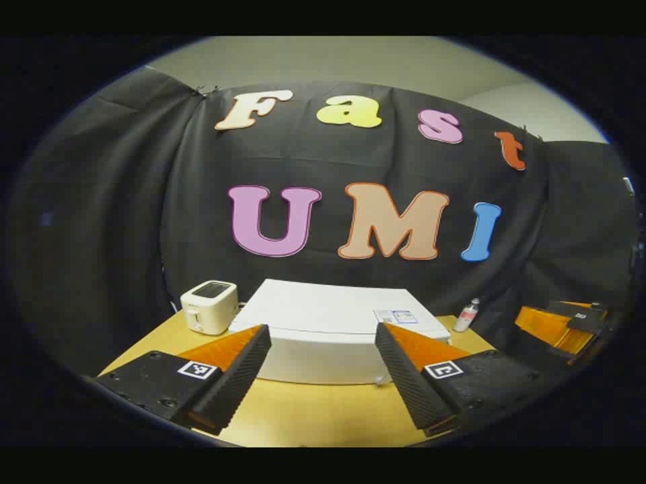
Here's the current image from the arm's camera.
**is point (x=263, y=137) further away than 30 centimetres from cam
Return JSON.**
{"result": true}

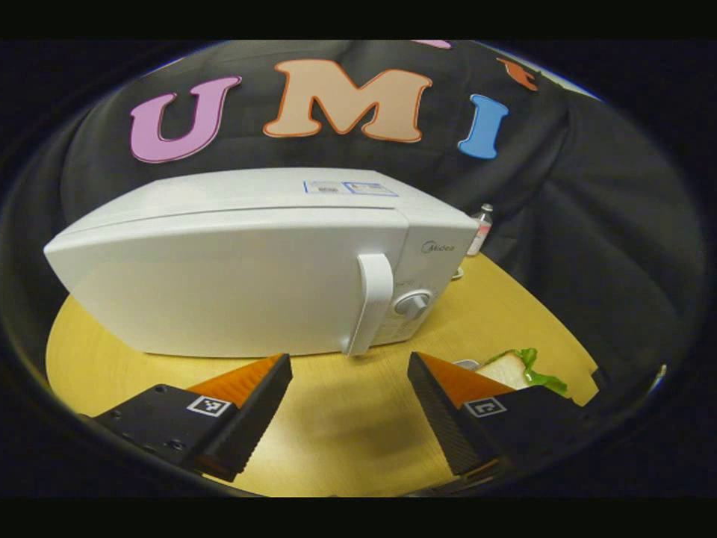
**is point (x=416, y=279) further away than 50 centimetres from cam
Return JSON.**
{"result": false}

